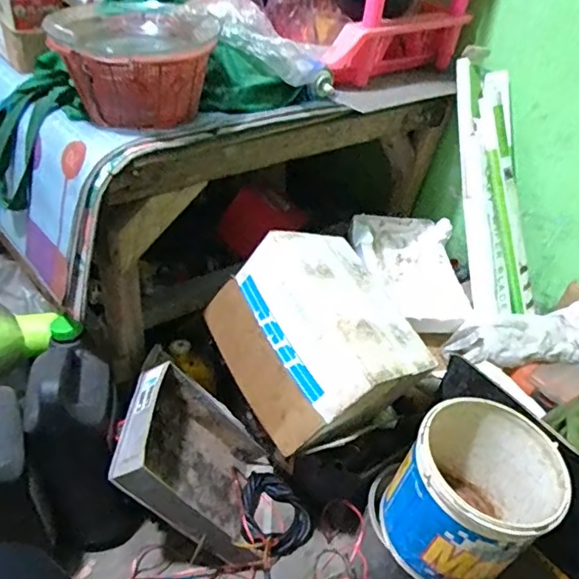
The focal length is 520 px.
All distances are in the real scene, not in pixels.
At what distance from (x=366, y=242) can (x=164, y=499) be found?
0.58 meters

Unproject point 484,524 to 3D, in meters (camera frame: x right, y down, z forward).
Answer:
(0.212, 0.257, 0.562)

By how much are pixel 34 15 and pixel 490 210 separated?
2.522 ft

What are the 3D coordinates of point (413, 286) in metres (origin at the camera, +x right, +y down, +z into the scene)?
(0.235, -0.004, 0.998)

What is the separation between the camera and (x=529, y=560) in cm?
79.0

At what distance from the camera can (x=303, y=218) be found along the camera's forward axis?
1133 millimetres

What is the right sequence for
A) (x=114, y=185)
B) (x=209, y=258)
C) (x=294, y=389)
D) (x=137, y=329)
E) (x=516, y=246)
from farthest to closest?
(x=209, y=258), (x=516, y=246), (x=137, y=329), (x=294, y=389), (x=114, y=185)

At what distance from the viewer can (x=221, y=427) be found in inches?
36.20

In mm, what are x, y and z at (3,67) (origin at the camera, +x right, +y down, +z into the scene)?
(-438, -339, 813)

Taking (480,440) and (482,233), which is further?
(482,233)

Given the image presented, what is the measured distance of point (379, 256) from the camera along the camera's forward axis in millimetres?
1030

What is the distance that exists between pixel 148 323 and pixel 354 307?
0.37 m

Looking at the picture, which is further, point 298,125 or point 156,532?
point 156,532

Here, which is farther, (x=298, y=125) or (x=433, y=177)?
(x=433, y=177)

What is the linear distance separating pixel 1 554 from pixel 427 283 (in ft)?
2.68

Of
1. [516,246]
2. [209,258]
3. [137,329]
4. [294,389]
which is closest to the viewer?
[294,389]

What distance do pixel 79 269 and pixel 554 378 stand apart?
77.1cm

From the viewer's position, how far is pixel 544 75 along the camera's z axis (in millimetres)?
901

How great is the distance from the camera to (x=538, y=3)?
875mm

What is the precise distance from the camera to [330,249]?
81.6cm

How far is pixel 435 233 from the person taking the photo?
40.39 inches

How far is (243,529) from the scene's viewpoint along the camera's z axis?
866 mm

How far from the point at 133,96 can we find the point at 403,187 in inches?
25.07
